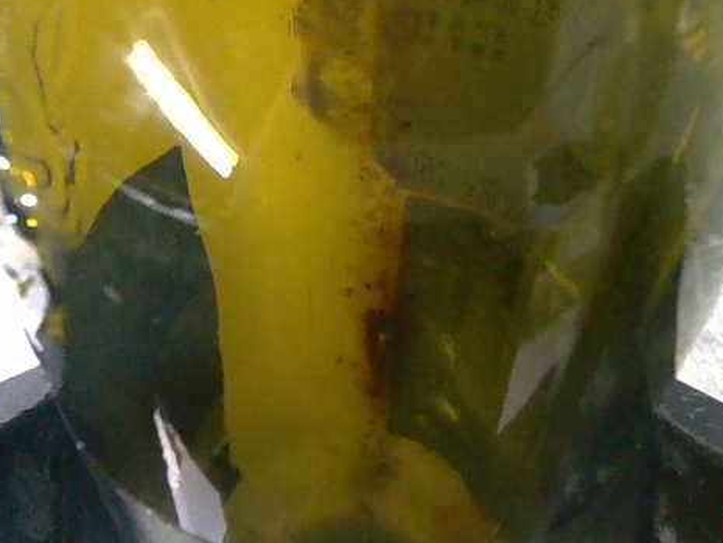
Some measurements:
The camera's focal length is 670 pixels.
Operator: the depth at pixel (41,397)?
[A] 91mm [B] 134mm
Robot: A
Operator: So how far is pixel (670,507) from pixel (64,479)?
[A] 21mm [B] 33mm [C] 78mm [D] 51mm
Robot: C
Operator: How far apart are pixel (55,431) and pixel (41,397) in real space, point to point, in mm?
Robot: 5mm
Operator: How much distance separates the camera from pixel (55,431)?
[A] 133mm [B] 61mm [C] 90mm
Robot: C
